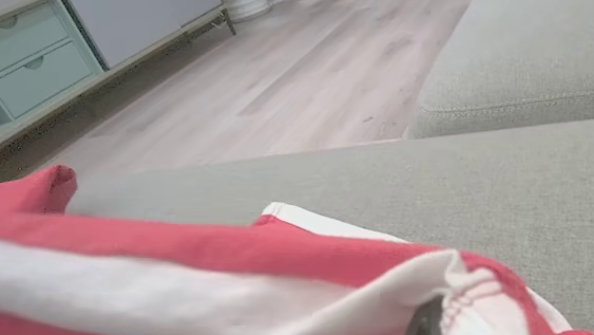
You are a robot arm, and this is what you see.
The range from the camera to the surface at <155, 38> is 2.9 m.
From the lens, the surface at <317, 56> is about 2.4 m away.
The camera is separated from the surface at <159, 89> by 2.8 m.
The surface at <482, 149> sits 0.4 m from the camera.
Of the surface at <62, 25> and the surface at <473, 163>, the shallower in depth is the surface at <473, 163>.
